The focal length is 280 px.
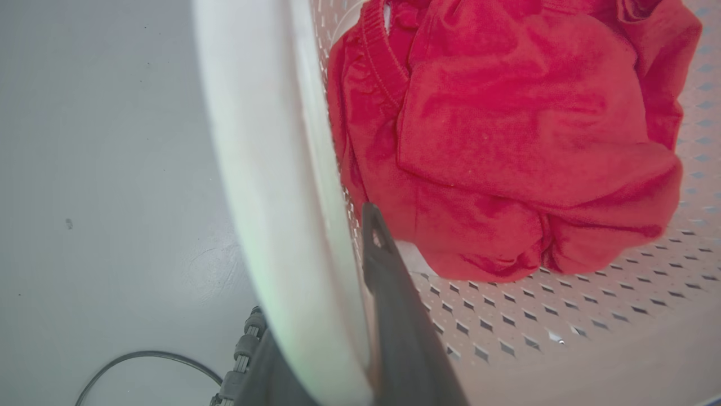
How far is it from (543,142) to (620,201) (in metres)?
0.07

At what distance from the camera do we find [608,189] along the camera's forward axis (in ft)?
0.57

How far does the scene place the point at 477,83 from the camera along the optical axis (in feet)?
0.62

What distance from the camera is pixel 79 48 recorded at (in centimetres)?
35.4

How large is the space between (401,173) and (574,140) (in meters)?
0.12

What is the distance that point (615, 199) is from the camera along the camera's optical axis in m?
0.18

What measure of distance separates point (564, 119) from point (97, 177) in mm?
535

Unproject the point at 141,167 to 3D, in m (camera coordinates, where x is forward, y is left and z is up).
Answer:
(0.371, 0.300, 0.037)

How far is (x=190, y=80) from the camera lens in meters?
0.37

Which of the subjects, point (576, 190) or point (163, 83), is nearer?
point (576, 190)

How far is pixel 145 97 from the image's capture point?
36.7cm

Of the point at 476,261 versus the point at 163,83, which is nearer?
the point at 476,261

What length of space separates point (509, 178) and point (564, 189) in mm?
35

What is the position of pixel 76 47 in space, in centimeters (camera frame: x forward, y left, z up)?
(35.4, 38.8, 20.2)

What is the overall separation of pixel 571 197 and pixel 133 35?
1.738 ft

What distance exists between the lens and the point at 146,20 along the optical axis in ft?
1.18

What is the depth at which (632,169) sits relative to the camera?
173 mm

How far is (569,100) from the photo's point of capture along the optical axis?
0.18 metres

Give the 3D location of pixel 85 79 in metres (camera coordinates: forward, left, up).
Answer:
(0.359, 0.376, 0.158)

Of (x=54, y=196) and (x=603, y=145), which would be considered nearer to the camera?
(x=603, y=145)

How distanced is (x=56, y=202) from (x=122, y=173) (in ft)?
0.34
